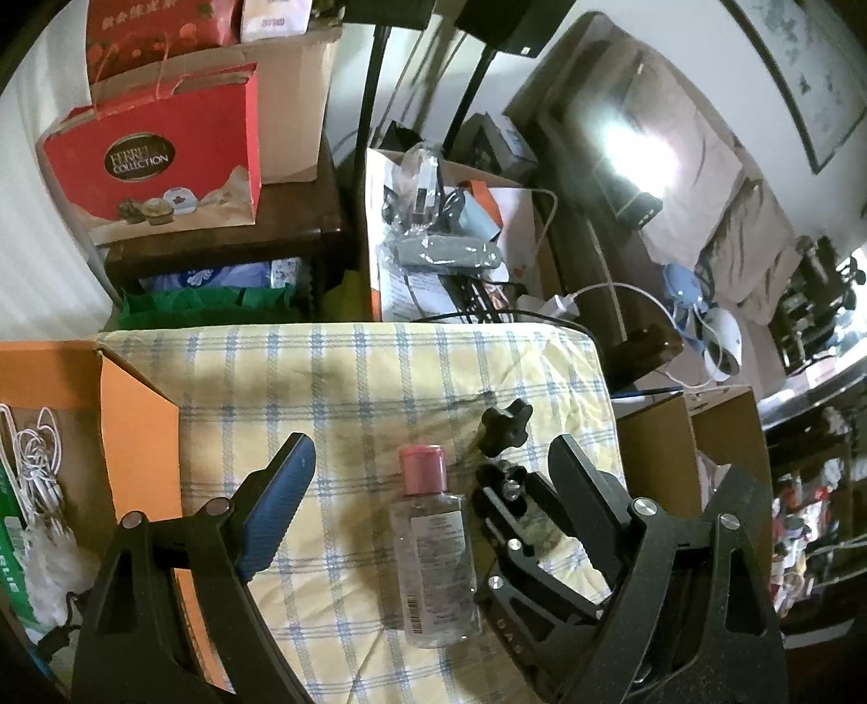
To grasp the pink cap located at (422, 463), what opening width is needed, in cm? 2.5 cm
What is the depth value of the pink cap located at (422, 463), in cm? 17.8 cm
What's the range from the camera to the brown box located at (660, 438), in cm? 24.5 cm
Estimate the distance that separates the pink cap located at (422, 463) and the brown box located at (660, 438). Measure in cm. 22.6 cm
